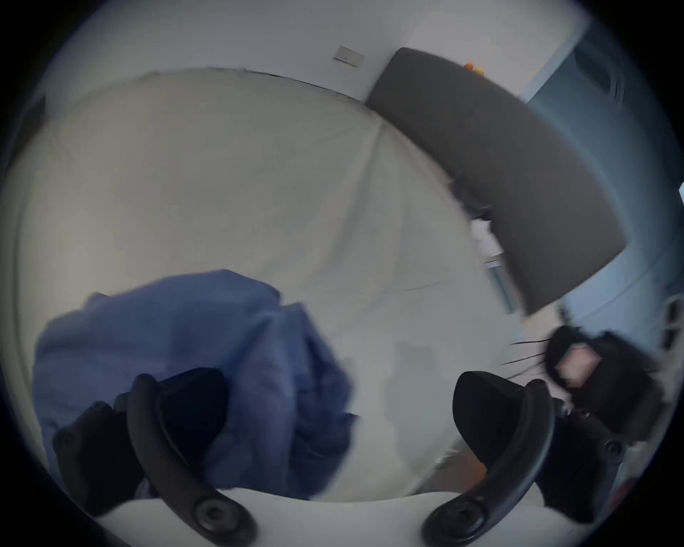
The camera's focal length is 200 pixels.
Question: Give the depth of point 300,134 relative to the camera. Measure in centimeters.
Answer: 32.9

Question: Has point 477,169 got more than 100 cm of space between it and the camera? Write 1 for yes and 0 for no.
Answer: 0

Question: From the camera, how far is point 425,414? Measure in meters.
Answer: 0.178

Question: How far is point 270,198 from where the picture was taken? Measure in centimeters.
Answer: 21.3

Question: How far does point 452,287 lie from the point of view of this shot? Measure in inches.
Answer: 12.9

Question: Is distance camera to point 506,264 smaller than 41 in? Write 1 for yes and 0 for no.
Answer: 1

